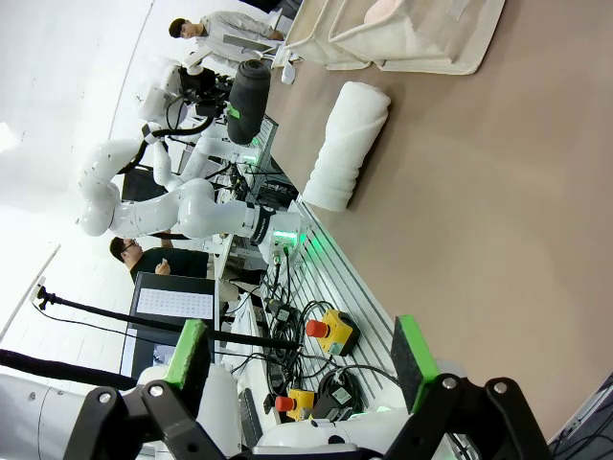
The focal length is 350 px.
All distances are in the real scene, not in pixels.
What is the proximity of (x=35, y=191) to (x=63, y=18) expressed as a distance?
8.778ft

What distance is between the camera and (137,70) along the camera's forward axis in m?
3.93

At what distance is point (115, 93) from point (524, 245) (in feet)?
16.71

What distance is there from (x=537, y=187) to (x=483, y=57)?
197 mm

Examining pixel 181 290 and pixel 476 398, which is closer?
pixel 476 398

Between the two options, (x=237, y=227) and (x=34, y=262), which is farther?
(x=34, y=262)

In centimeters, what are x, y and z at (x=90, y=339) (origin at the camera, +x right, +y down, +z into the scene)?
(-224.8, 107.1, 298.1)

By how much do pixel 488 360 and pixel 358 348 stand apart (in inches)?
18.05

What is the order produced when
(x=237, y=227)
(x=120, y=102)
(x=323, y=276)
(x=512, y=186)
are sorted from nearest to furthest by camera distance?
(x=512, y=186), (x=323, y=276), (x=237, y=227), (x=120, y=102)

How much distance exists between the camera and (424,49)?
1.202ft

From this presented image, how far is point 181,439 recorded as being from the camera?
0.07 m

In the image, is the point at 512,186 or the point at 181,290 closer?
the point at 512,186

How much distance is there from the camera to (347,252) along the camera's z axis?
0.56 meters

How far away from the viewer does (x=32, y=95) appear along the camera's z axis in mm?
3573

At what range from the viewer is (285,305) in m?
1.07

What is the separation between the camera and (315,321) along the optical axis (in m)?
0.72

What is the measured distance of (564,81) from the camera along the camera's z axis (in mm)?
243

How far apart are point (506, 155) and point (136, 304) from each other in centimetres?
138.1

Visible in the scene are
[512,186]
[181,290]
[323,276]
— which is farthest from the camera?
[181,290]

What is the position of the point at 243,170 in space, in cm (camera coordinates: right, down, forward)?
(-44.5, -46.4, 236.3)

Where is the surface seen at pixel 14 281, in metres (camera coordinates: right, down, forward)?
(-3.459, 0.530, 3.007)

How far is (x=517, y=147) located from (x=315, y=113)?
25.79 inches

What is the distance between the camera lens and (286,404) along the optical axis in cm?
77.5
